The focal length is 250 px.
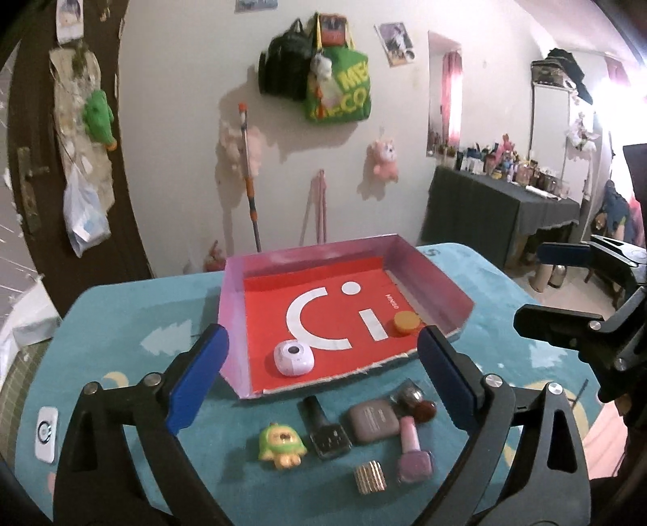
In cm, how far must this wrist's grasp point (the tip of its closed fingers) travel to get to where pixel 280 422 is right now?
17.6

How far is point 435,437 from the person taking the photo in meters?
0.20

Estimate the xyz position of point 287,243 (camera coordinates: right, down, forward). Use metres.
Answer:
(-0.198, -0.085, 1.441)

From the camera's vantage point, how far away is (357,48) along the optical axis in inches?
38.15

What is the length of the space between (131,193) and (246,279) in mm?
1159

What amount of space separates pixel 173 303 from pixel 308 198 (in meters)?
1.05

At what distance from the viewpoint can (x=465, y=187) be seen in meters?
1.21

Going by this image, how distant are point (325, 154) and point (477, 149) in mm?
1121

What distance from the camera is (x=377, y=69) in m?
1.05

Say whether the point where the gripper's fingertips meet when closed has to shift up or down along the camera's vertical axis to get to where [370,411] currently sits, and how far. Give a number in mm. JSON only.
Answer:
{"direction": "down", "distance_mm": 123}

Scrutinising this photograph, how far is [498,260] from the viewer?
3.426ft

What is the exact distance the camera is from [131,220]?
1055 mm

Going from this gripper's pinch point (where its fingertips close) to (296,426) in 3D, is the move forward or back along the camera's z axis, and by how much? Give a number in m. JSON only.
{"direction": "forward", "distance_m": 0.091}

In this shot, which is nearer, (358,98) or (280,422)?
(280,422)

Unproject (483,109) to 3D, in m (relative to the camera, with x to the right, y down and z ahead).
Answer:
(1.179, -1.084, 1.297)

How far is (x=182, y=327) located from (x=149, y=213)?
3.675 feet

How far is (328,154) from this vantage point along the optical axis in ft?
4.08

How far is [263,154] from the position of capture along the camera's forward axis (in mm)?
1156

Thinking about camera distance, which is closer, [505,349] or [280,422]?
[280,422]

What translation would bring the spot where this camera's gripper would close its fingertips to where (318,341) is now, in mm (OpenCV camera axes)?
(-3, 78, 198)

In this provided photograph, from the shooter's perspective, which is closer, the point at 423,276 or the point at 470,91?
the point at 423,276

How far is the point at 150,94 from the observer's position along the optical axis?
2.673 feet

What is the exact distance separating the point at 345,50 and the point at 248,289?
1.10 metres

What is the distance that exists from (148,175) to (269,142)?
2.195 ft

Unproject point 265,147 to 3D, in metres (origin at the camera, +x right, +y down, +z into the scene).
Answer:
(-0.278, -0.553, 1.143)

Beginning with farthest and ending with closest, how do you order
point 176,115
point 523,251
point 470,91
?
point 523,251, point 470,91, point 176,115

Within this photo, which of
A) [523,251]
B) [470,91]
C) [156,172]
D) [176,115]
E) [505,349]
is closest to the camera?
[505,349]
